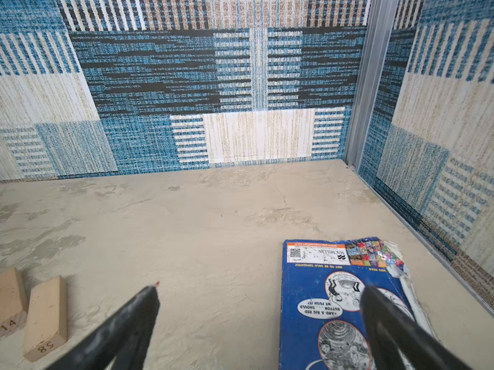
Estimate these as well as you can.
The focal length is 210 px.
1. Report fingertip-to-wood block near (46, 335) range.
231 millimetres
2. How far is the blue booklet near (328, 270) from where the fingertips are?
151 millimetres
